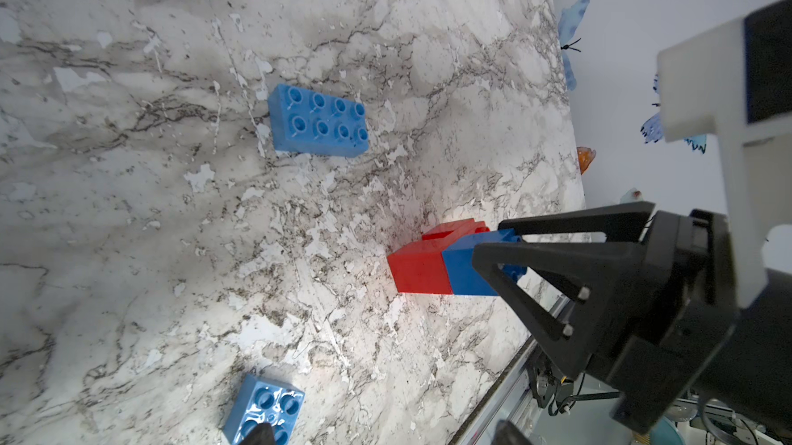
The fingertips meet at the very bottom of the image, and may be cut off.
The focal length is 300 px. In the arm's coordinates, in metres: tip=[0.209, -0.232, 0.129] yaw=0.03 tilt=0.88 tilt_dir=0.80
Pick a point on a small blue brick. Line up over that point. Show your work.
Small blue brick: pixel (267, 408)
Where the gripper would land: (254, 367)
Offset right in the picture ≈ 0.000 m
Offset up in the picture ≈ -0.017 m
Picture right, in the arm's axes = (cos(yaw), sin(yaw)) = (cos(0.03), sin(0.03)) = (1.000, 0.030)
Picture up, in the arm's axes = (-sin(yaw), cos(yaw)) = (-0.030, 1.000)
Move = offset right · picture right + offset up · picture up = 0.000 · (1.000, 0.030) + (-0.017) · (-0.030, 1.000) = (0.001, -0.017) m
New position = tip + move = (0.209, -0.232) + (0.001, -0.017) = (0.210, -0.249) m
Distance to move = √(0.001² + (-0.017)²) = 0.017 m
Lined up already (within 0.02 m)? 0.017 < 0.02, so yes
